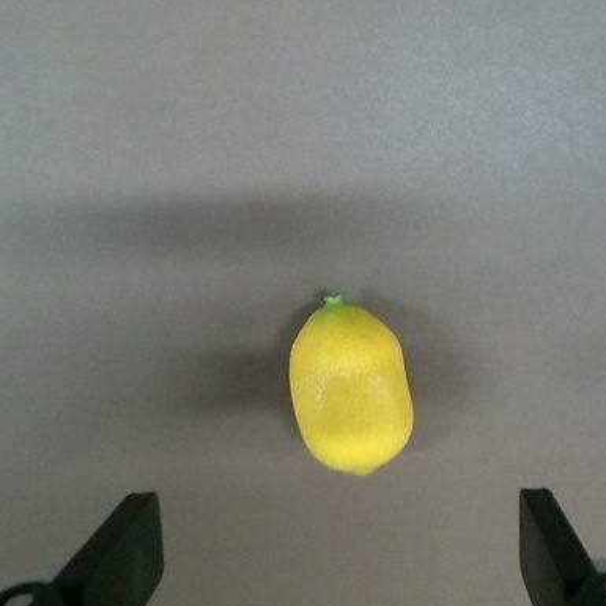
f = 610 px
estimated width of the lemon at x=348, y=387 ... 6 cm.
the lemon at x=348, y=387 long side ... 9 cm.
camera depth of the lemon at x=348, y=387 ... 29 cm.
